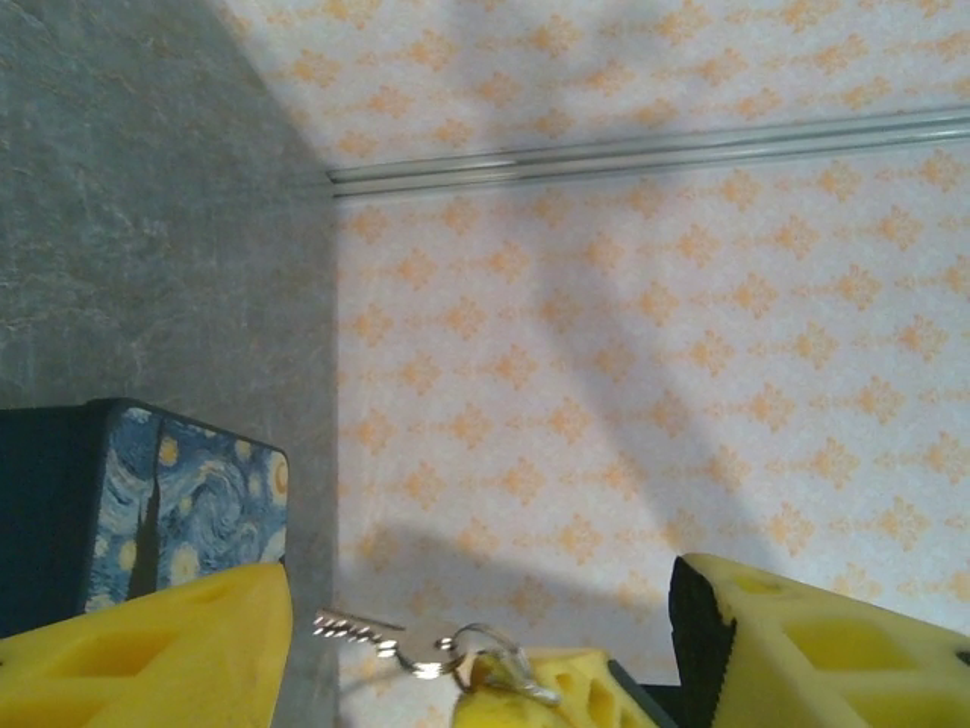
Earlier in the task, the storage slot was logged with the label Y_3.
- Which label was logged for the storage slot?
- Y_3
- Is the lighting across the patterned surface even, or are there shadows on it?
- There are shadows on it
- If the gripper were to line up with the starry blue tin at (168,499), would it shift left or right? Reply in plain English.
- I'm going with left.
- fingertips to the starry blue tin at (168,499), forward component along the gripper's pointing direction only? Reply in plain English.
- 13.8 centimetres from the fingertips.
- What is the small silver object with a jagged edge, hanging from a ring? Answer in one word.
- key
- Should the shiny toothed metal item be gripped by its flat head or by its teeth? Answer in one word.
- head
